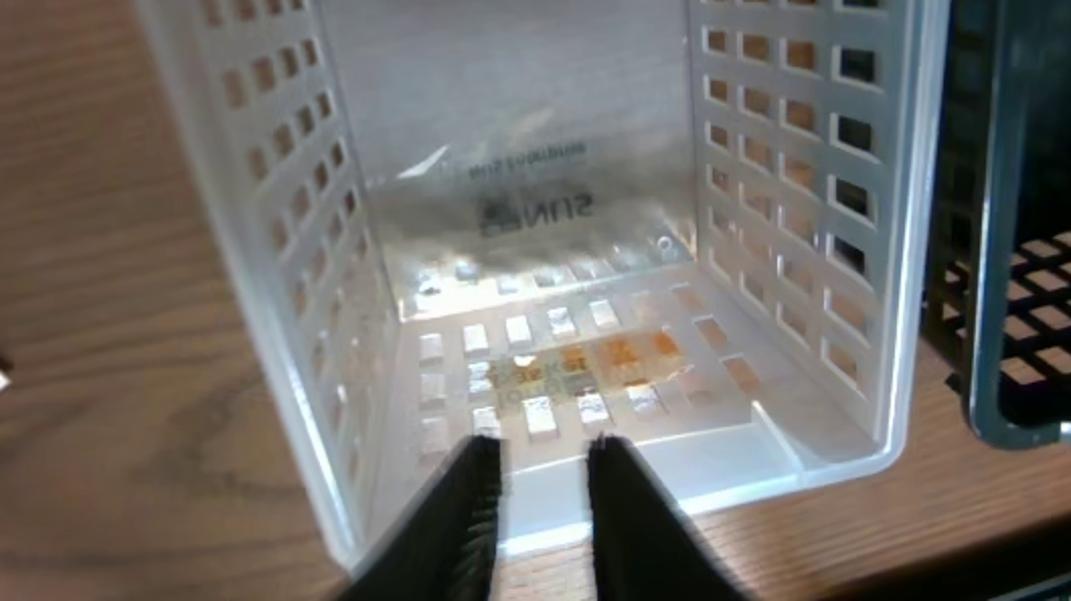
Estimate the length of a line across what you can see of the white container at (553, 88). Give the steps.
Physical size ≈ 12.1 cm
Edge pixels: (211, 220), (926, 220)
Size in pixels = 926 - 211 = 715 px
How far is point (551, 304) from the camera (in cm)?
20.4
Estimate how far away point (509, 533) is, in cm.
13.2
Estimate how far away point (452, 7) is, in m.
0.180
